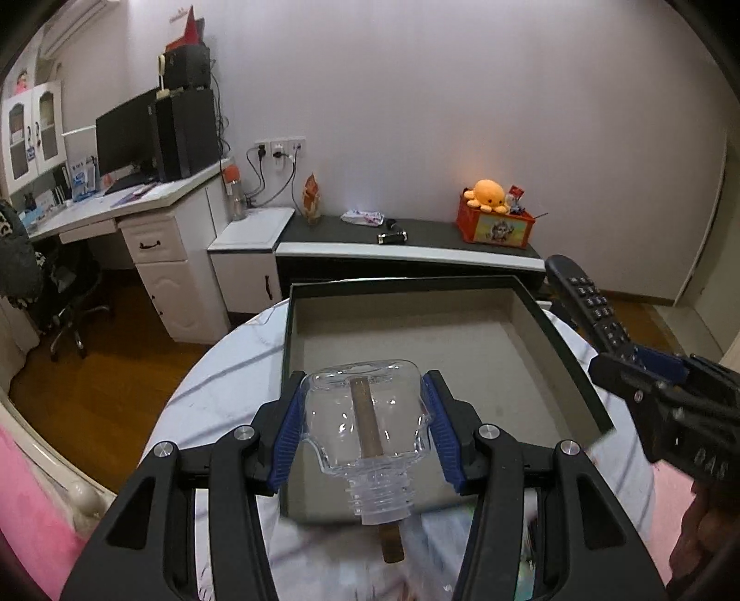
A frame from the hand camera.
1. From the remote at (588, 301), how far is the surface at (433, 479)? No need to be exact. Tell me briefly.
Just about 18 centimetres.
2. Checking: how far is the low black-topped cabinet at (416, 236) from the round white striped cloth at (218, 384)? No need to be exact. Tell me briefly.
Best guess: 108 centimetres.
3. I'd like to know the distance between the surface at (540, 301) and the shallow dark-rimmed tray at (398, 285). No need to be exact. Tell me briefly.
That's roughly 111 centimetres.
